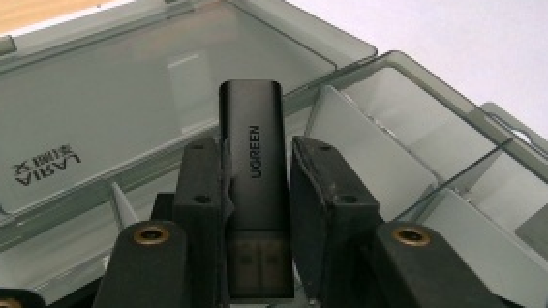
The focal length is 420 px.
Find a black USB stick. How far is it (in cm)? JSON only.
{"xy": [258, 245], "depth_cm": 9.3}
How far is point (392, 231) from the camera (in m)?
0.073
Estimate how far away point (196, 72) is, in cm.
23.5
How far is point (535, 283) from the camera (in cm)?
13.4
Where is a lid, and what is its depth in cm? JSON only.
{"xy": [66, 99], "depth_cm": 21.4}
